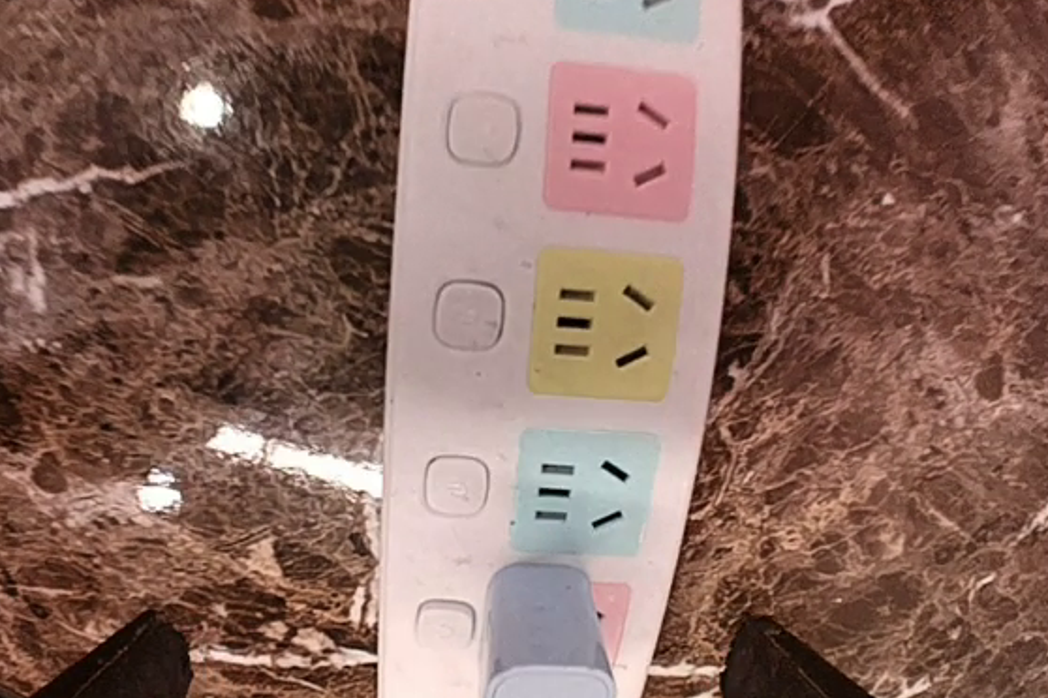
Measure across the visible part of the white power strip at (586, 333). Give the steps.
True span ≈ 7.6 cm
Edge pixels: (392, 321), (716, 341)
Span in pixels = √((716 - 392)² + (341 - 321)²) = 325 px
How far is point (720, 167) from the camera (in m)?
0.135
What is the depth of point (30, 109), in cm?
17.0
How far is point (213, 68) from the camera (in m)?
0.166
